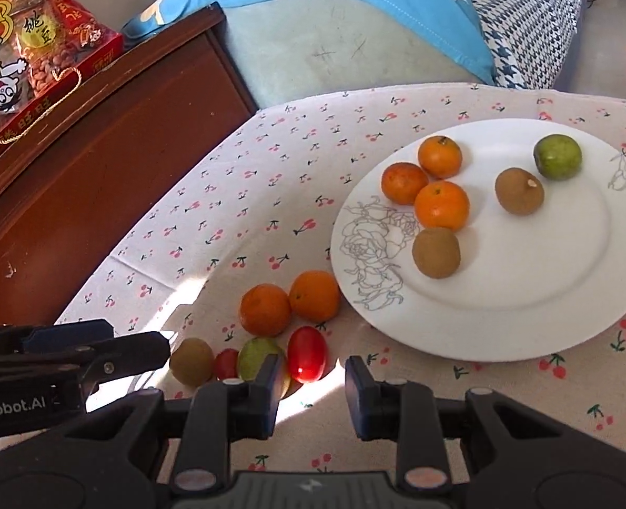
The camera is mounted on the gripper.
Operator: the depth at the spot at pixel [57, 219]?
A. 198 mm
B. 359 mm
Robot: B. 359 mm
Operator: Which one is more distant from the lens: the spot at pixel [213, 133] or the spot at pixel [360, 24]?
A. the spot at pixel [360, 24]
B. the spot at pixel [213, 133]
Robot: B. the spot at pixel [213, 133]
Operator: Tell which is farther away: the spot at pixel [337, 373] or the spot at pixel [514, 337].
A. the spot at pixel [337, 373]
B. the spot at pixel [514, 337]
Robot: A. the spot at pixel [337, 373]
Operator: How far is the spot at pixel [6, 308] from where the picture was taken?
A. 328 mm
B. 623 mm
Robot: A. 328 mm
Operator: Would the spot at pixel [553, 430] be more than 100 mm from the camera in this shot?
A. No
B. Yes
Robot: A. No
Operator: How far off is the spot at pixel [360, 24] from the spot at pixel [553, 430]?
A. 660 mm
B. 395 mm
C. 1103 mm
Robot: B. 395 mm
